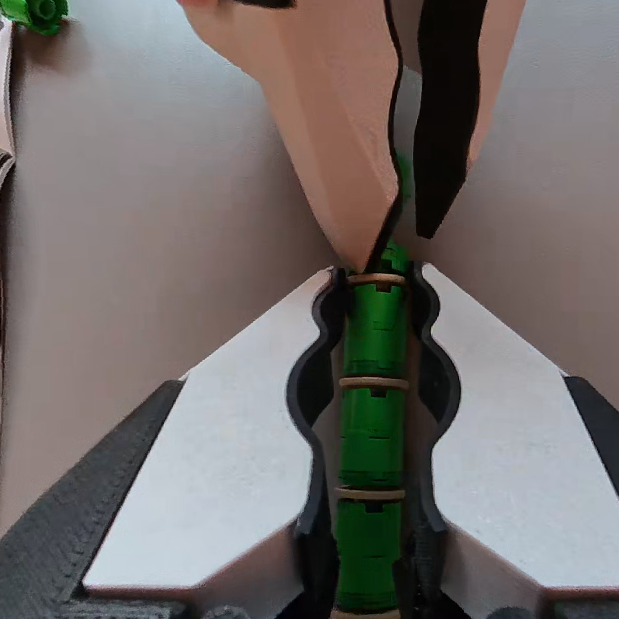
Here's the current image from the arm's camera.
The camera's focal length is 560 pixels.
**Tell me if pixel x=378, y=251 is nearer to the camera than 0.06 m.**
No.

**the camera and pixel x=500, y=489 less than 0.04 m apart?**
No.

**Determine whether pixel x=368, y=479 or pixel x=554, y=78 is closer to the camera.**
pixel x=368, y=479

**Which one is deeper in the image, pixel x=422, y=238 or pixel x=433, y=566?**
pixel x=422, y=238

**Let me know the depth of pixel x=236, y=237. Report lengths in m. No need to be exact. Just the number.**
0.17

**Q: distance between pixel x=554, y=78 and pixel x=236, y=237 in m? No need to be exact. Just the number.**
0.11

